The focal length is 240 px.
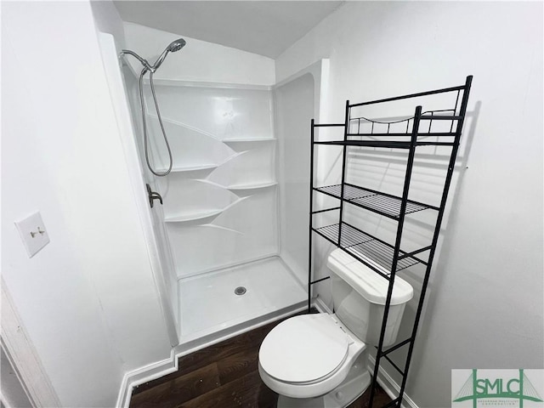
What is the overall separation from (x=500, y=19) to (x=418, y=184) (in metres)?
0.54

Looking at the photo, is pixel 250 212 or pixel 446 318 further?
pixel 250 212

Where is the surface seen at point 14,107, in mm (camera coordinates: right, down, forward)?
(-827, -310, 762)

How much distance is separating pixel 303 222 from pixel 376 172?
94cm

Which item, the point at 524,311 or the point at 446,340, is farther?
the point at 446,340

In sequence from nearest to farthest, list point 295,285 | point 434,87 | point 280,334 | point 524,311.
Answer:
1. point 524,311
2. point 434,87
3. point 280,334
4. point 295,285

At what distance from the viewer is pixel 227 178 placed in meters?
2.20

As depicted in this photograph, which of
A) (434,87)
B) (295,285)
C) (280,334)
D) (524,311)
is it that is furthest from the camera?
(295,285)

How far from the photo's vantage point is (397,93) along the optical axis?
1012 millimetres

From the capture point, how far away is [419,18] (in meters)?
0.88

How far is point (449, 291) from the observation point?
0.95 m

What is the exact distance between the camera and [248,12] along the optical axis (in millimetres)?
1352

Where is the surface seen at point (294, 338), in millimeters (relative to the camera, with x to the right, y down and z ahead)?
(109, 650, 1142)

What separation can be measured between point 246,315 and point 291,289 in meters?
0.48

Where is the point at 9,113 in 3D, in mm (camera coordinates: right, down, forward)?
(-814, -281, 734)

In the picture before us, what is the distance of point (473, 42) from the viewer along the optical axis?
745mm

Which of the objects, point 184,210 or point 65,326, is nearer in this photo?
point 65,326

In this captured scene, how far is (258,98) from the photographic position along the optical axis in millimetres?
2092

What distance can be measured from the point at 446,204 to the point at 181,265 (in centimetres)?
211

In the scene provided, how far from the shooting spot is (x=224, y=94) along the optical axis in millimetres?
1973

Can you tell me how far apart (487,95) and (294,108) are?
4.34 ft

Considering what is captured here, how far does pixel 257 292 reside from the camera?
204 centimetres

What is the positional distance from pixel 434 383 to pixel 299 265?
4.13 feet
